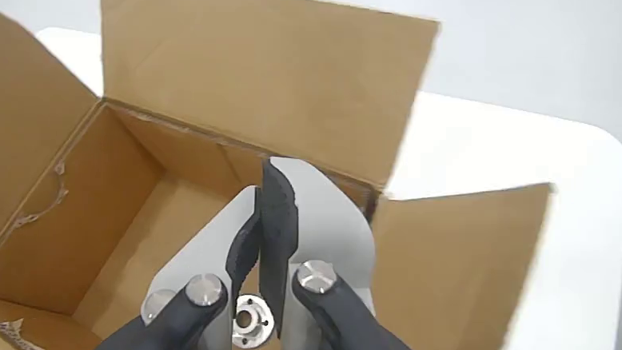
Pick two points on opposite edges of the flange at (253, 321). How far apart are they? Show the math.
True span ≈ 5.7 cm
Opposite edges: (253, 295), (253, 348)
Apparent span = 348 - 295 = 53 px
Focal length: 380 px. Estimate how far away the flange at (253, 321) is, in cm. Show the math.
Distance = focal length * true span / apparent span = 380 * 5.7 / 53 = 40.9 cm
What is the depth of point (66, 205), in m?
0.398
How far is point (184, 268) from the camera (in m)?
0.095
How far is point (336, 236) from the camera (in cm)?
9.7
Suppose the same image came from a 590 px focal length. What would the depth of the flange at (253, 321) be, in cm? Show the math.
Distance = focal length * true span / apparent span = 590 * 5.7 / 53 = 63.5 cm
